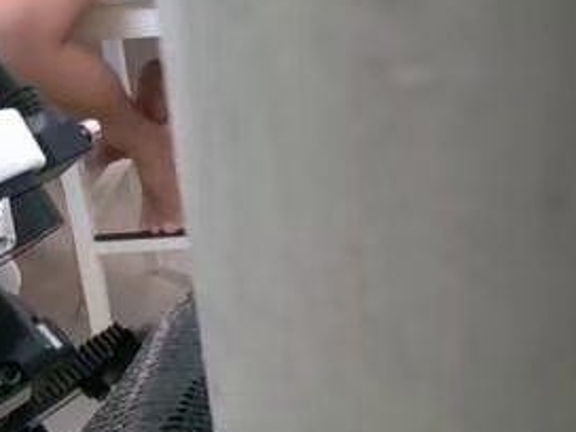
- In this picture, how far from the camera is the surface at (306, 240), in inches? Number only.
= 2.2
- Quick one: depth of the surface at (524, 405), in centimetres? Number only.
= 5.6
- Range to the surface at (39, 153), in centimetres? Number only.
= 18.6
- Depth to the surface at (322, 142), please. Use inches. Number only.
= 2.0
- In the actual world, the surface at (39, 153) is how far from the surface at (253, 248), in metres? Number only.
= 0.138
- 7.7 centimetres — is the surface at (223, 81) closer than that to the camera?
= Yes.
